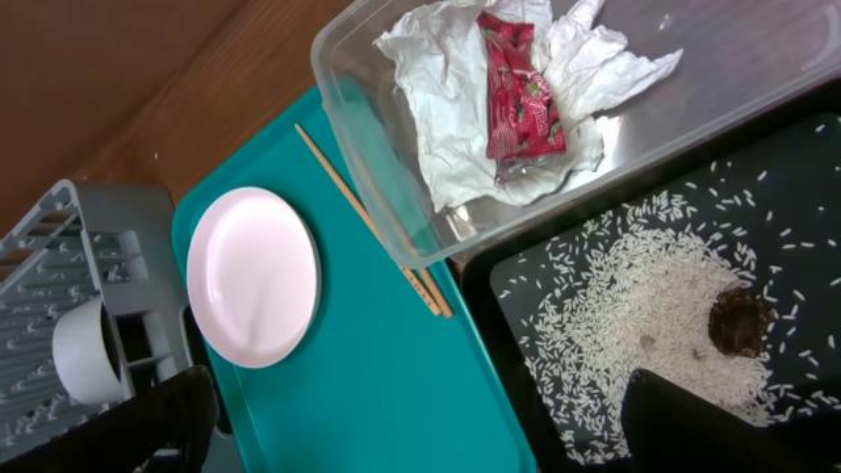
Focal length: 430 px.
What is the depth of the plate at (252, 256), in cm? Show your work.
Actual size ~ 18.9 cm
Edges: (253, 188), (253, 367)
Size in pixels = 367 - 188 = 179 px
Depth = focal length * actual size / size in pixels = 430 * 18.9 / 179 = 45.4 cm
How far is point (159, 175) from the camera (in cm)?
54.1
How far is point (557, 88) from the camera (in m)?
0.302
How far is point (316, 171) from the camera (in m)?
0.427
